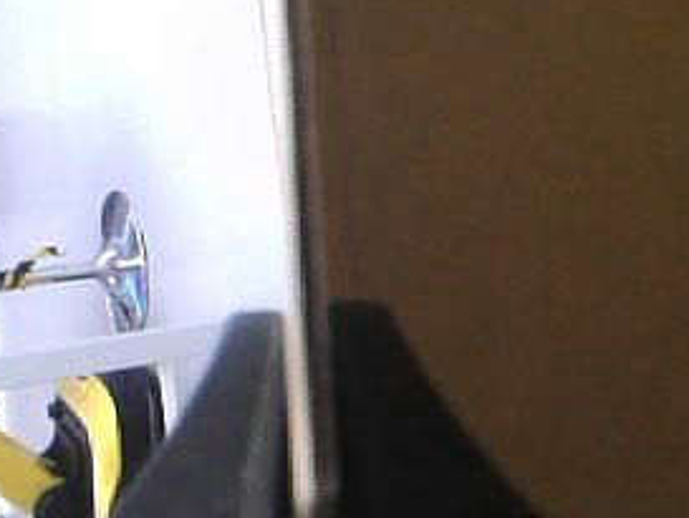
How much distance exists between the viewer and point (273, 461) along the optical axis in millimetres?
92

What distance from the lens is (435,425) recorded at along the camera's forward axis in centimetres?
9.5

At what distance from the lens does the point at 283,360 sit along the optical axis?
0.11 meters

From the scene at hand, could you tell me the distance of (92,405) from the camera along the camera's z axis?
3.41m

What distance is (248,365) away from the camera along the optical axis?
105mm

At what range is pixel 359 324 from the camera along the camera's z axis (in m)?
0.11

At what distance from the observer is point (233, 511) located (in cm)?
8.5

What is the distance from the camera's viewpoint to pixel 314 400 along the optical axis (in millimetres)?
105
